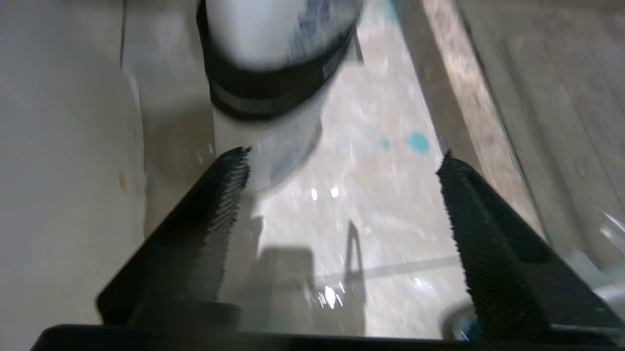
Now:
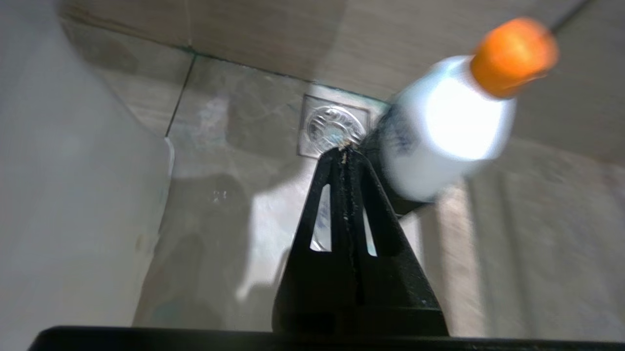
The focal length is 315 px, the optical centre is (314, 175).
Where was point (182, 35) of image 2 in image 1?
out of view
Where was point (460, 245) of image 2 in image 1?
[481, 117]
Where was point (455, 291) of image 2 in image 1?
[487, 164]
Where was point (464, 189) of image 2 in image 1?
[471, 61]
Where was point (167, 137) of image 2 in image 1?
[122, 68]
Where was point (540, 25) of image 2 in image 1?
out of view
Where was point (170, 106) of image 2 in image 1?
[115, 32]
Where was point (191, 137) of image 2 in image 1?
[152, 62]
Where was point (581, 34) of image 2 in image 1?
out of view
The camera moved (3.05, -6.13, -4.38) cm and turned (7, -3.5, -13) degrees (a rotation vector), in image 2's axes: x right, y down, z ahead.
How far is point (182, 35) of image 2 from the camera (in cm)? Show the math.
In image 1: out of view, so can't triangulate
Estimated depth ~ 41.4 cm
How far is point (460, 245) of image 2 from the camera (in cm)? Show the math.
In image 1: (481, 117)
Lens distortion: small
Corrected for the turn = (481, 117) rotated by (-7, 3.5, 13) degrees = (510, 197)
Parallax in x = 510 - 460 = 50 px
Pixels from centre = 510 - 314 = 196 px
Depth = (focal length * move right - pixels from centre * move ahead) / parallax = (315 * 3.05 - 196 * (-4.38)) / 50 = (960.75 - (-858.48)) / 50 = 1819.23 / 50 = 36.4 cm
